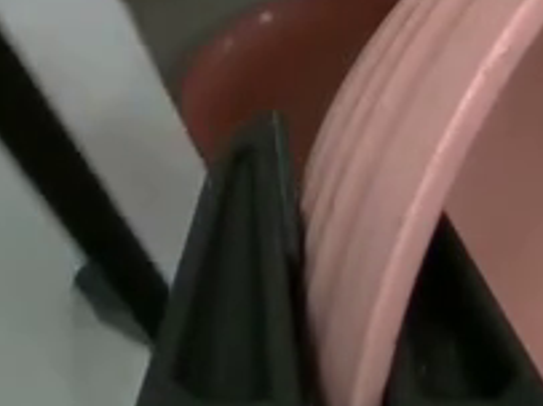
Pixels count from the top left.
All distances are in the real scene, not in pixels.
Question: How far is the spot at (413, 174) to the spot at (330, 279)?
Answer: 1.5 centimeters

Question: what is distance of the spot at (105, 313) to the camera
Options: 14.1 centimeters | 30.4 centimeters | 20.7 centimeters | 44.7 centimeters
Answer: 20.7 centimeters

Question: Give the depth of the spot at (54, 287) relative to the camera.
Options: 19.5 centimeters | 37.6 centimeters
Answer: 19.5 centimeters

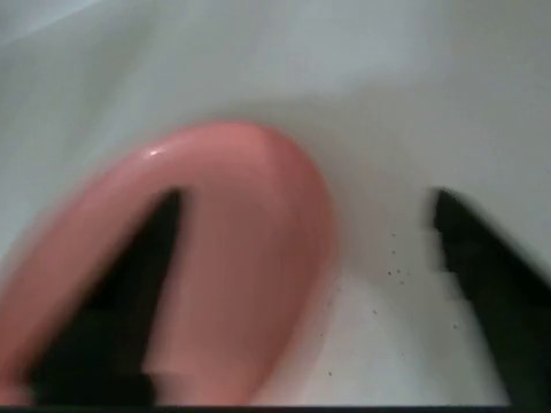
Question: How far is the spot at (530, 52) to the spot at (493, 106)?
Answer: 2.9 centimeters

Question: what is distance of the spot at (475, 125) to the camera
Options: 23.7 centimeters | 14.9 centimeters | 5.9 centimeters | 9.4 centimeters
Answer: 14.9 centimeters

Question: Give the depth of the spot at (64, 178) relative to the camera.
Options: 11.9 centimeters | 25.5 centimeters
Answer: 25.5 centimeters

